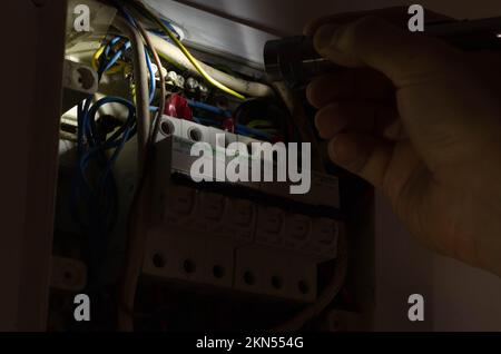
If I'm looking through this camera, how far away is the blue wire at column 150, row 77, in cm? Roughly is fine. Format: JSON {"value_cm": 90}
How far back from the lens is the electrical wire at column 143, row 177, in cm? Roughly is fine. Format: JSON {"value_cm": 88}
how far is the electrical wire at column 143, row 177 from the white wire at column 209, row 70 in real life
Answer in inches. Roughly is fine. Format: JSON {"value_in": 4}
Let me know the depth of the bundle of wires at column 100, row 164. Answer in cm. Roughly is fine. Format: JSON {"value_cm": 90}
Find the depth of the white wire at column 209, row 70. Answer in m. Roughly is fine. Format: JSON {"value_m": 0.94}
